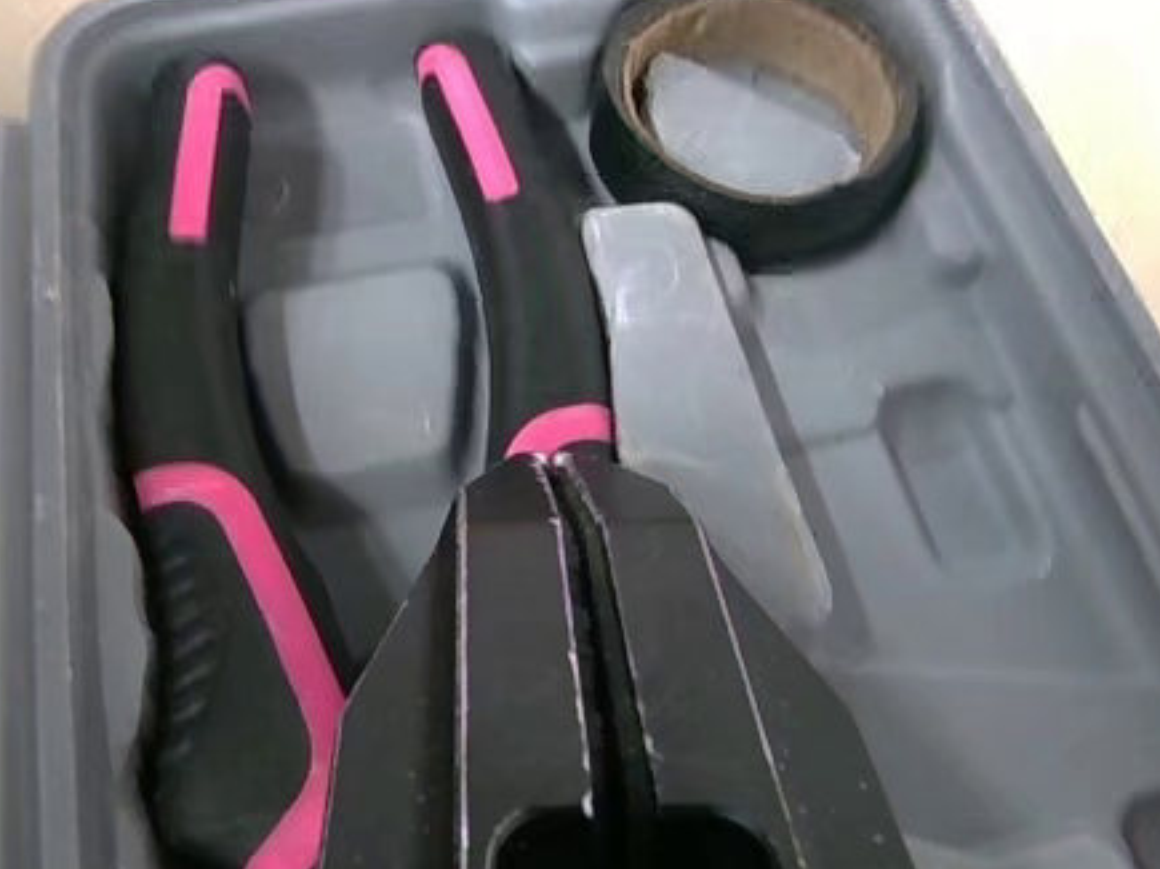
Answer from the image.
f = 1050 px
What would you say the width of the black tape roll at (702, 17) is?
(1) 3.9 cm
(2) 6.5 cm
Answer:
(1) 3.9 cm
How far away from the viewer does the pliers at (252, 657) sit?
(1) 9.0 cm
(2) 14.5 cm
Answer:
(1) 9.0 cm
I want to know how far the black tape roll at (702, 17) is from the camera.
(1) 7.5 cm
(2) 23.5 cm
(3) 13.3 cm
Answer:
(3) 13.3 cm
